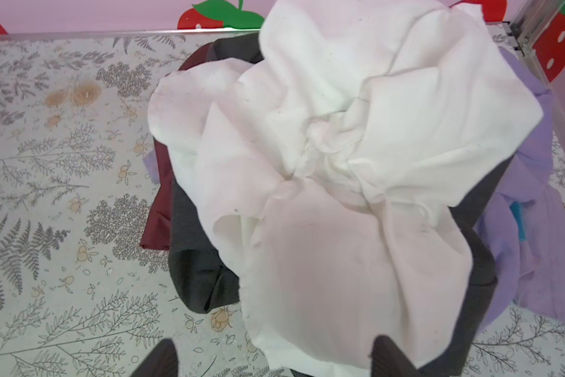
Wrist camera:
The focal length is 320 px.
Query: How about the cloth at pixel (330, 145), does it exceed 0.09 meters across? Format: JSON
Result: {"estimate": true}
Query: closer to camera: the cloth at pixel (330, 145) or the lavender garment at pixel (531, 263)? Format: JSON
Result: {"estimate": "cloth"}
